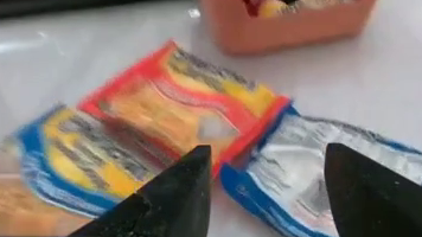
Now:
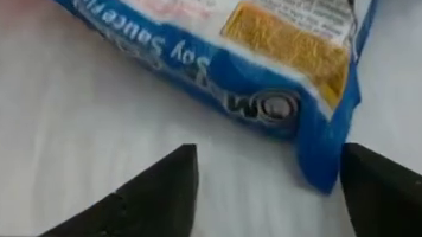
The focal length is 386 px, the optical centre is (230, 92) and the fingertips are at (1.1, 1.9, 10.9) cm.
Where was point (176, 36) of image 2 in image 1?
out of view
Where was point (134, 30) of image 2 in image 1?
[303, 235]
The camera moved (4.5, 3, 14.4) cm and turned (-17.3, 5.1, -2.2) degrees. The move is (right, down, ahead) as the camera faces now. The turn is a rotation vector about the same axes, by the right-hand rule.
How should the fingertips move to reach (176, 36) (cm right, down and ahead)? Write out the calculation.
Same point in image 1: out of view, so can't triangulate
Depth ≈ 9.9 cm
Right of the camera = (x - centre x) × depth / focal length = (176 - 230) × 9.9 / 386 = -1.4 cm
Down from the camera = (y - centre y) × depth / focal length = (36 - 92) × 9.9 / 386 = -1.4 cm
From the fingertips = (right, down, depth) - fingertips = (-1.4, -1.4, 9.9) - (1.1, 1.9, 10.9) = (-2.5, -3.3, -1.0) cm
Between the fingers? no
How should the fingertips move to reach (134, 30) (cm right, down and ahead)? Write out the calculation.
Same point in image 1: (303, 235)
Lens distortion: small
Without the rotation = (303, 235) rotated by (17.3, -5.1, 2.2) degrees = (261, 113)
Shift in x = 261 - 134 = 127 px
Pixels from centre = 261 - 230 = 31 px
Depth = (focal length × move right - pixels from centre × move ahead) / shift = (386 × 4.5 - 31 × 14.4) / 127 = (1737 - 446.4) / 127 = 1290.6 / 127 = 10.2 cm
Right of the camera = (x - centre x) × depth / focal length = (134 - 230) × 10.2 / 386 = -2.5 cm
Down from the camera = (y - centre y) × depth / focal length = (30 - 92) × 10.2 / 386 = -1.6 cm
From the fingertips = (right, down, depth) - fingertips = (-2.5, -1.6, 10.2) - (1.1, 1.9, 10.9) = (-3.6, -3.5, -0.7) cm
Between the fingers? no
